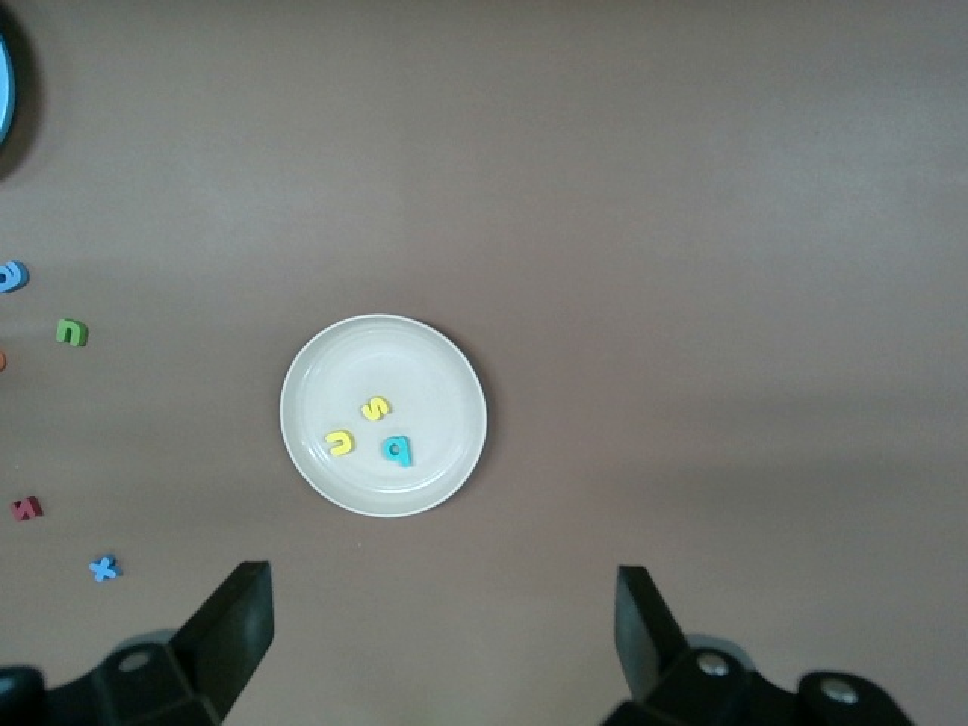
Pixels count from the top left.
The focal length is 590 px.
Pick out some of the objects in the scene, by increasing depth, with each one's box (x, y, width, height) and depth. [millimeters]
1. yellow letter: [361, 396, 31, 26]; 566 mm
2. white plate: [280, 315, 207, 202]; 569 mm
3. blue letter: [0, 260, 29, 33]; 571 mm
4. yellow letter: [325, 430, 29, 27]; 575 mm
5. teal letter: [383, 436, 28, 31]; 576 mm

